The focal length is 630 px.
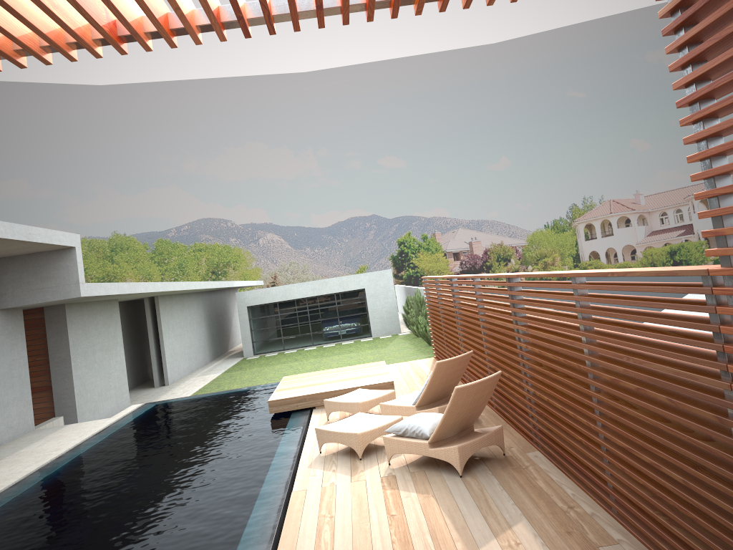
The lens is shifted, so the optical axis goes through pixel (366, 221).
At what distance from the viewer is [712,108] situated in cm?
263

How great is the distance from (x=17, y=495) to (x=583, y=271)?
23.1ft

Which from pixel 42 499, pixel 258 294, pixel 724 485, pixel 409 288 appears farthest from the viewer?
pixel 409 288

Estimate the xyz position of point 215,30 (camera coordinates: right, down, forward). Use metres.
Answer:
(-0.65, -0.82, 2.73)

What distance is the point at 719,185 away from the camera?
108 inches

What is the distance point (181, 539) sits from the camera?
5310mm

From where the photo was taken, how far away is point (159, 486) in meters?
6.99

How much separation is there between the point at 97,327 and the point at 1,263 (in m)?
4.66

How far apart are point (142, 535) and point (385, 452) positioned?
258 cm

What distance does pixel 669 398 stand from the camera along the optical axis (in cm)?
337

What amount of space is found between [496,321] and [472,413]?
1.30 meters

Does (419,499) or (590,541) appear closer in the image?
(590,541)

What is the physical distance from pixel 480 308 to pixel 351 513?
3.52 metres

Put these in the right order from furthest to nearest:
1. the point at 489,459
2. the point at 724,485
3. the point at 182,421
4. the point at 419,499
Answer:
the point at 182,421, the point at 489,459, the point at 419,499, the point at 724,485

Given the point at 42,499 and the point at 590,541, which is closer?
the point at 590,541

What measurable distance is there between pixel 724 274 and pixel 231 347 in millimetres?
31353

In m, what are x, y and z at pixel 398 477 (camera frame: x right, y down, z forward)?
(0.30, 2.44, 6.04)

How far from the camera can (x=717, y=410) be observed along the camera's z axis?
119 inches

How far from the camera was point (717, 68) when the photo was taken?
8.58ft

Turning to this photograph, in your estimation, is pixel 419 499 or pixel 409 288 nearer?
pixel 419 499

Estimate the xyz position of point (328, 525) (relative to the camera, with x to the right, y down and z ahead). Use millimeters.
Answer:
(-310, 2454, 5118)

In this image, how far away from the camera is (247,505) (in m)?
5.91

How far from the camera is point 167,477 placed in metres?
7.31
